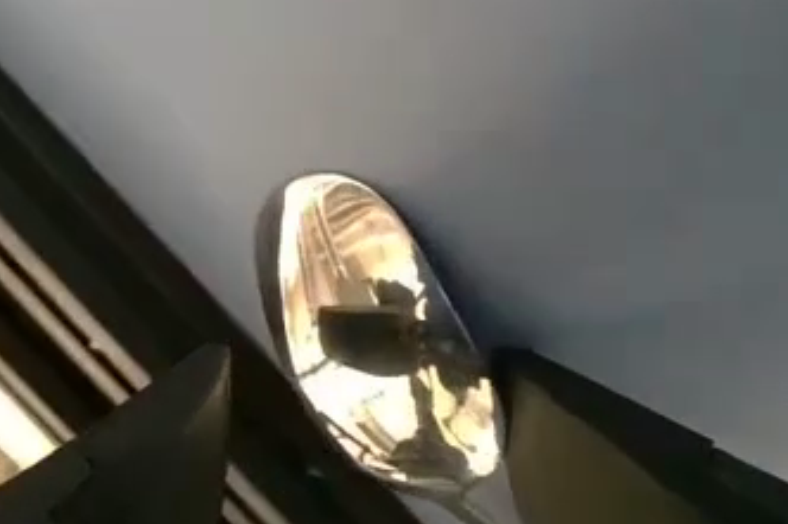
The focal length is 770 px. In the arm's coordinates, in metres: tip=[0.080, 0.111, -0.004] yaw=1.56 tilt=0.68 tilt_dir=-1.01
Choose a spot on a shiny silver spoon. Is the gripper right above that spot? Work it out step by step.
Shiny silver spoon: at (383, 359)
Spot straight below the gripper: (363, 375)
Error right in the image ≈ 0.003 m
Error up in the image ≈ 0.005 m
Image right, in the arm's axes = (cos(yaw), sin(yaw)) = (cos(1.56), sin(1.56)) = (0.011, 1.000)
Image up, in the arm's axes = (-sin(yaw), cos(yaw)) = (-1.000, 0.011)
Move = error right × image right + error up × image up = 0.003 × (0.011, 1.000) + 0.005 × (-1.000, 0.011) = (-0.005, 0.003) m
Goal = tip + move = (0.080, 0.111) + (-0.005, 0.003) = (0.075, 0.114) m
Distance to move = √((-0.005)² + 0.003²) = 0.006 m
Lined up (within 0.02 m)? 0.006 < 0.02, so yes
